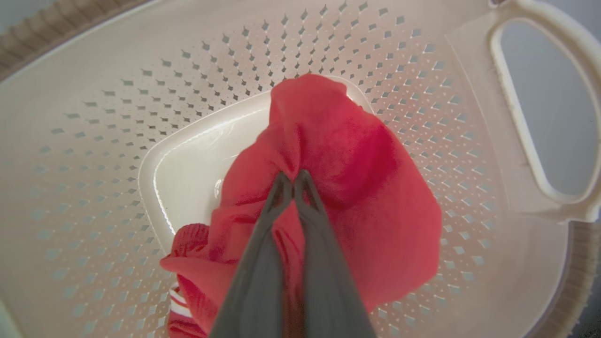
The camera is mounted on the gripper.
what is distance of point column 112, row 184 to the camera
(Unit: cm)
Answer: Approx. 18.2 cm.
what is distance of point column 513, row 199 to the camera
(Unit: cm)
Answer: Approx. 15.1 cm.
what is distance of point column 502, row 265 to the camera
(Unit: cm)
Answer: Approx. 15.4 cm.
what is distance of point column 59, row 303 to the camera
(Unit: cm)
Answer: Approx. 12.6 cm.
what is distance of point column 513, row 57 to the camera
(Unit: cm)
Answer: Approx. 12.5 cm.
